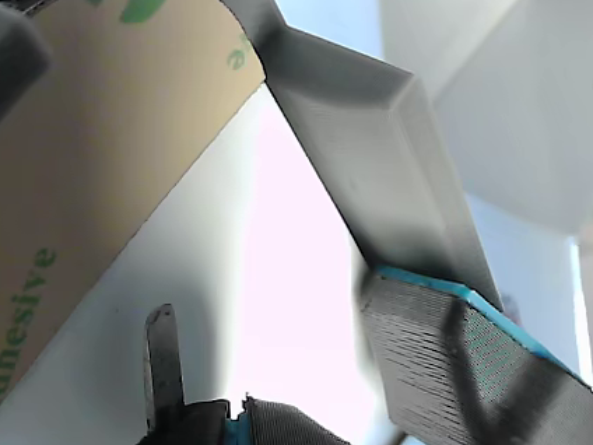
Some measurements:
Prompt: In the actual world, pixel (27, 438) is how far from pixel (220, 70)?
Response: 1.9 inches

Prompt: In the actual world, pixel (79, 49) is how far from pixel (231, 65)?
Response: 0.9 inches

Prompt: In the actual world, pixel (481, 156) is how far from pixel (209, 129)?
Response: 8.8 inches

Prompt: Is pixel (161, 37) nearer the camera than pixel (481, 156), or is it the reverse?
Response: pixel (161, 37)

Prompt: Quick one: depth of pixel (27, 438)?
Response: 4.3 inches

